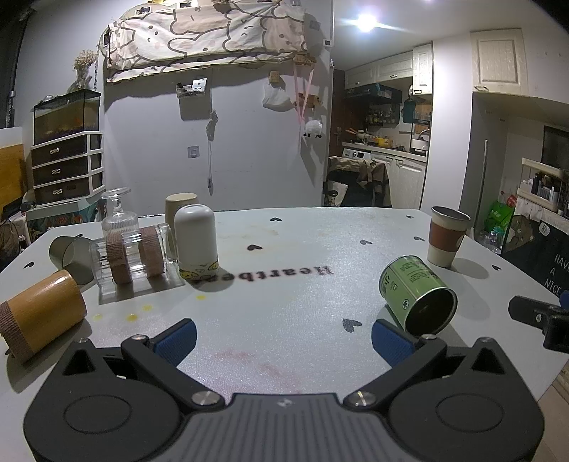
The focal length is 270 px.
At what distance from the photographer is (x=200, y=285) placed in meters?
0.37

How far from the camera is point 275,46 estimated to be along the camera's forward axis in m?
0.94

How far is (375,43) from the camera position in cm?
174.0

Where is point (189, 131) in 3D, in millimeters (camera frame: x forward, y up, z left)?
(1076, 594, 437)

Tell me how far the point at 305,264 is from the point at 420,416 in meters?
0.39

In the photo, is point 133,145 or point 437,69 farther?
point 437,69

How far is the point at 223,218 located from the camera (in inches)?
25.08

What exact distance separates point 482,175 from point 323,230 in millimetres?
1720

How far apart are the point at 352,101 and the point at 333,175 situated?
2451 mm

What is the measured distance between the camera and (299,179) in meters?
1.30

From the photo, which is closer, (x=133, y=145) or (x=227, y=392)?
(x=227, y=392)

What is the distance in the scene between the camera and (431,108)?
184.6 centimetres

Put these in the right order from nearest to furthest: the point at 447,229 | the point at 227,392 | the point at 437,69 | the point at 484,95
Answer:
1. the point at 227,392
2. the point at 447,229
3. the point at 484,95
4. the point at 437,69

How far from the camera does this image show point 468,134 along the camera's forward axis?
1.35m

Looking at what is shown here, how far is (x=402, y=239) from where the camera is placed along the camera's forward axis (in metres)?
0.56

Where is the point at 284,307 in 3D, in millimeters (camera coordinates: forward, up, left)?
(332, -61, -1)

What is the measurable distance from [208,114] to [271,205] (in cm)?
55.5
